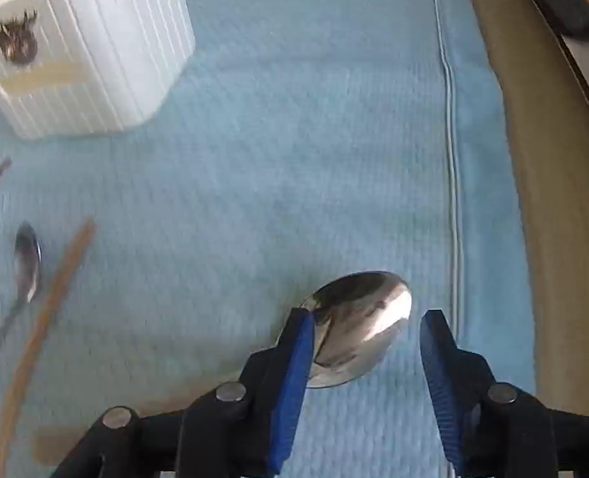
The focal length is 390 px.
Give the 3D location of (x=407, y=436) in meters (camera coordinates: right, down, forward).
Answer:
(0.043, 0.082, 0.140)

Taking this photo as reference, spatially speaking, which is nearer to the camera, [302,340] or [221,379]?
[302,340]

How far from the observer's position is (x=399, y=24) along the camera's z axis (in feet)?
0.99

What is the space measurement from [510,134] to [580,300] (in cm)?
12.0

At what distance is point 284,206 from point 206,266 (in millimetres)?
52

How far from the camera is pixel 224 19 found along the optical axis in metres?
0.34

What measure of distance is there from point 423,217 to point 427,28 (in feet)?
0.69

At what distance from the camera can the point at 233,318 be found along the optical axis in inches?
6.98

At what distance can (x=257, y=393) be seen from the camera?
0.273 ft

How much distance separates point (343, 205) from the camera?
20.3 centimetres

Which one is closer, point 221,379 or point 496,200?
point 221,379

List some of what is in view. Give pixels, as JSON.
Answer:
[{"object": "spoon bowl", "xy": [363, 322]}]

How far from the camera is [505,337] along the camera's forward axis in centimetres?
15.4

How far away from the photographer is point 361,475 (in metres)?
0.13

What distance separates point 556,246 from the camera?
174 millimetres

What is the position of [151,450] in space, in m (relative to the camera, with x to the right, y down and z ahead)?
(-0.032, 0.045, 0.071)

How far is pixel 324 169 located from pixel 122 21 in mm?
160

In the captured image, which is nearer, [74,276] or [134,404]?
[134,404]
